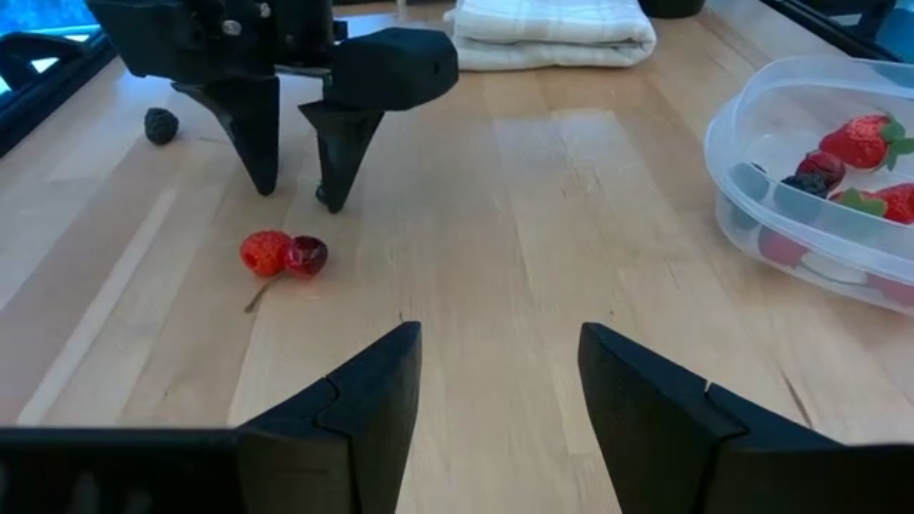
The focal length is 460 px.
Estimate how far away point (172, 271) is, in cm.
25.6
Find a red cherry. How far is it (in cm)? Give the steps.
Pixel: (306, 254)
Edges: (297, 274), (315, 238)
Size in pixels = √((315 - 297)² + (274 - 238)²) = 40 px
Real size ≈ 2.1 cm
Distance = focal length × real size / size in pixels = 460 × 2.1 / 40 = 24.1 cm
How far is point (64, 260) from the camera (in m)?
0.27
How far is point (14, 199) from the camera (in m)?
0.31
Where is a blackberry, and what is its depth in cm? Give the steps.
Pixel: (160, 122)
Edges: (161, 109), (161, 144)
Size in pixels = 144 - 109 = 35 px
Real size ≈ 2.7 cm
Distance = focal length × real size / size in pixels = 460 × 2.7 / 35 = 35.5 cm
